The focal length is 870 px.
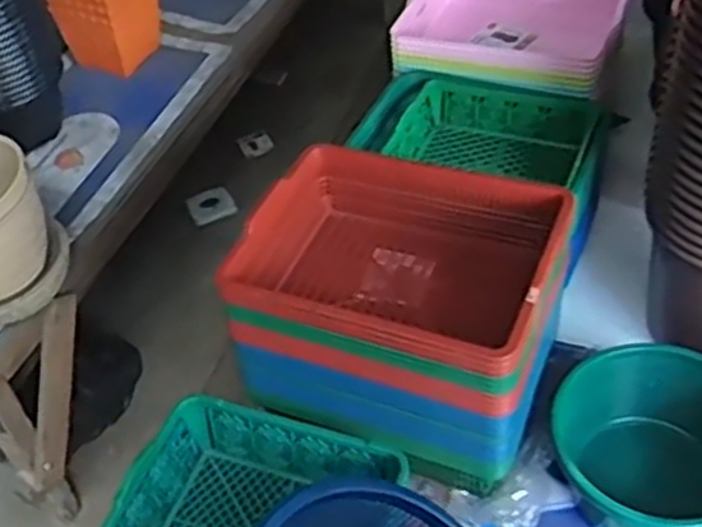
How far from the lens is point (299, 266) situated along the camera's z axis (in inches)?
45.24

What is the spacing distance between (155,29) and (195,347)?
0.728m

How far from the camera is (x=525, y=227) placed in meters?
1.173

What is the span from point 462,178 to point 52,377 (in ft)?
2.796

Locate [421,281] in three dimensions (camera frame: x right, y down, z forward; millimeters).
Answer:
(94, 24, 1167)

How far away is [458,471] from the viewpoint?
1146 millimetres

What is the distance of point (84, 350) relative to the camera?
191.8 centimetres

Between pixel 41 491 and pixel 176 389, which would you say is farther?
pixel 176 389

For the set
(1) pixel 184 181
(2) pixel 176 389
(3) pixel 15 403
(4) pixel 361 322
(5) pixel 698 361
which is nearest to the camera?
(4) pixel 361 322

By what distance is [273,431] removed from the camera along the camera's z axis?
3.767ft

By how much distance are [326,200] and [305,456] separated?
36.7 centimetres

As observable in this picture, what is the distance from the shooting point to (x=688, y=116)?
42.36 inches

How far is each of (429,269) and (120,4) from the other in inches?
38.52

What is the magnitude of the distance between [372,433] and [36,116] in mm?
980

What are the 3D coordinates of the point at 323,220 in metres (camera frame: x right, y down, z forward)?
(-0.040, -0.064, 1.281)

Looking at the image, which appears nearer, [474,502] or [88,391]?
[474,502]

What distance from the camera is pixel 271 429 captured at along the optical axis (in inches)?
45.14

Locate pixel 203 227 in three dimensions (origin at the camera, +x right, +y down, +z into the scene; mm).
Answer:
(-390, -94, 2295)

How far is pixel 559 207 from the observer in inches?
44.89

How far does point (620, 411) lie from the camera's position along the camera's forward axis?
1224 millimetres

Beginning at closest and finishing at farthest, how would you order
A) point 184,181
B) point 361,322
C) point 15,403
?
point 361,322 → point 15,403 → point 184,181

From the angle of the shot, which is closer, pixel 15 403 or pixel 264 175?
pixel 15 403

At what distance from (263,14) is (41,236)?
3.089 feet
